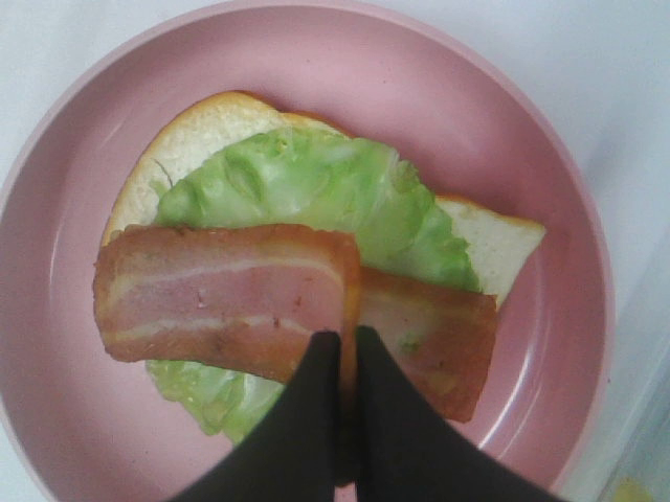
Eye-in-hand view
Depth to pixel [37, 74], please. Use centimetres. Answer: Approximately 19.6 cm.
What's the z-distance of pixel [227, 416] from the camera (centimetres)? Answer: Somewhere near 17.7 cm.
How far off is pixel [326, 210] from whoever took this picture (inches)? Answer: Looks like 6.6 in.
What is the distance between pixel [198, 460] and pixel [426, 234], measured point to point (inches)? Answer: Just about 4.8 in.
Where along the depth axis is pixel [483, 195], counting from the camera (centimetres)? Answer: About 18.4 cm from the camera.
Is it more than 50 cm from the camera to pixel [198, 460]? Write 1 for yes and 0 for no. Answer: 0
